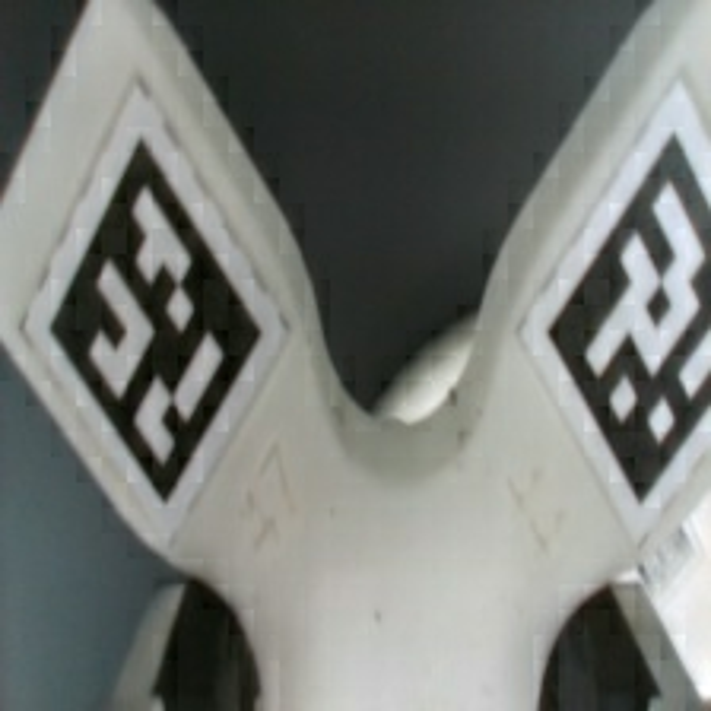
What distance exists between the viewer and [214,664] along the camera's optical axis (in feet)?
0.236

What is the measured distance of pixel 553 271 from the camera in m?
0.063

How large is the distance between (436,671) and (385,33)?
12.3cm

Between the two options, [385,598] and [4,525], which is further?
[4,525]

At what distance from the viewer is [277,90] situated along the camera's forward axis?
166mm

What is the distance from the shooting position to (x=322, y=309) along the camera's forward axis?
0.179 metres

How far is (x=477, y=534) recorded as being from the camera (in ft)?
0.236

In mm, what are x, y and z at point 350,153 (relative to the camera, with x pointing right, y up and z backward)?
(-3, 37, -170)

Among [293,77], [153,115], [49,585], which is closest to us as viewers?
[153,115]

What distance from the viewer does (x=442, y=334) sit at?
183mm

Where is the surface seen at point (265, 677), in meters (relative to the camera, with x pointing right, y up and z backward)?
(-0.015, -0.029, -0.078)

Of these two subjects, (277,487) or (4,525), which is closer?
(277,487)

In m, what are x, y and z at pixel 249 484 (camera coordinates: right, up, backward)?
(-0.016, -0.011, -0.071)

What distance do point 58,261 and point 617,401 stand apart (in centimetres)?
7.2

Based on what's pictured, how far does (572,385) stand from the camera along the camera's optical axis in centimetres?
6.6

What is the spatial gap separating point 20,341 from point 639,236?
0.259 ft

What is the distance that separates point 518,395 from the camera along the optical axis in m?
0.067

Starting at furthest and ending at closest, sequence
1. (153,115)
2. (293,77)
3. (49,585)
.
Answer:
1. (49,585)
2. (293,77)
3. (153,115)

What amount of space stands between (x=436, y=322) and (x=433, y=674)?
0.365 ft

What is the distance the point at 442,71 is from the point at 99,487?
5.79 inches

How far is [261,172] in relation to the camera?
0.557 feet

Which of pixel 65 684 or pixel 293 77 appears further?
pixel 65 684
